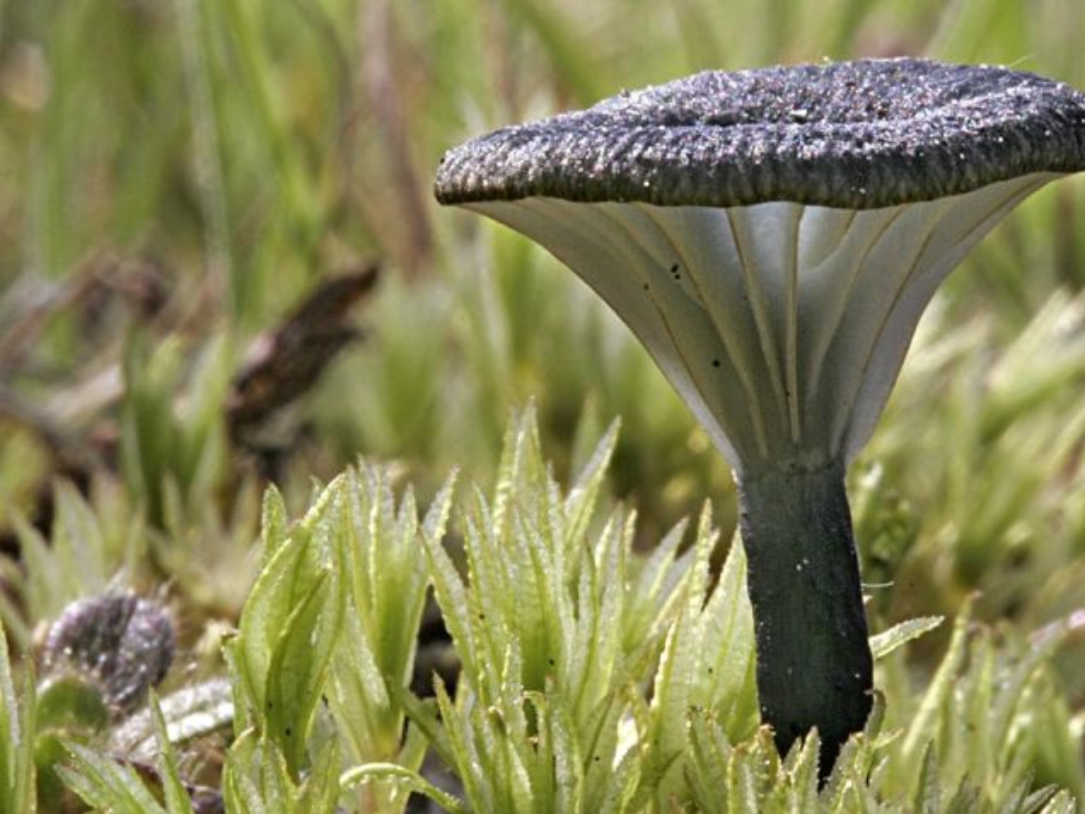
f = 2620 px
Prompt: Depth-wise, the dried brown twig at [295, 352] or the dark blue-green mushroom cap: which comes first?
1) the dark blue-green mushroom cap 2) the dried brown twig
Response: 1

